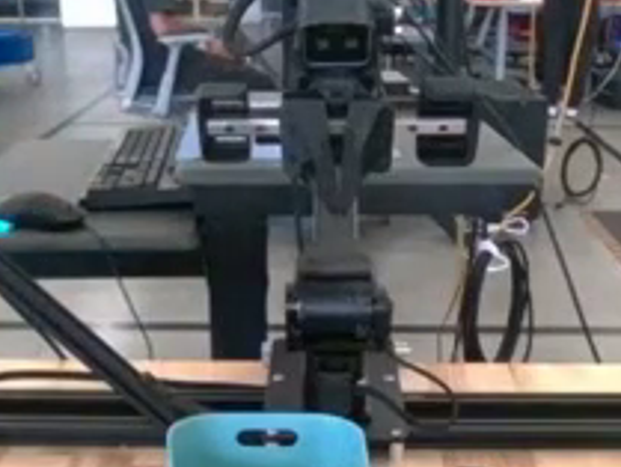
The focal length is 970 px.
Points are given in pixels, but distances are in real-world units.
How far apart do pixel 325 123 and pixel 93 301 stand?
1.221 m

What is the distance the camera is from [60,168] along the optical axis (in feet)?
4.791

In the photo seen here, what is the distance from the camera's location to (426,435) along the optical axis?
83.8 cm

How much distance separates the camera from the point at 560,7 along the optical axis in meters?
4.984

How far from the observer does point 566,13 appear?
196.98 inches

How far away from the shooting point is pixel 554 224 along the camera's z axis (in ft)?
14.144

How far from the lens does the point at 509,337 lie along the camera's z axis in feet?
5.796

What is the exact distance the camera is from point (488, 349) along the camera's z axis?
1.879 metres

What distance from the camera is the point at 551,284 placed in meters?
3.550

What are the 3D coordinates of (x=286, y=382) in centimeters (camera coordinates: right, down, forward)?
(-2.1, 13.4, 85.6)

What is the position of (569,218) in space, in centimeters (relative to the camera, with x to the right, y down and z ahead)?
(118.6, -6.0, 442.1)

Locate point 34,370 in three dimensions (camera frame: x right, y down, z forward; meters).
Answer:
(-0.274, 0.137, 0.954)

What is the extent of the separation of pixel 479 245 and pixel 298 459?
1.022 metres

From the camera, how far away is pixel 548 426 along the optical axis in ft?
2.783
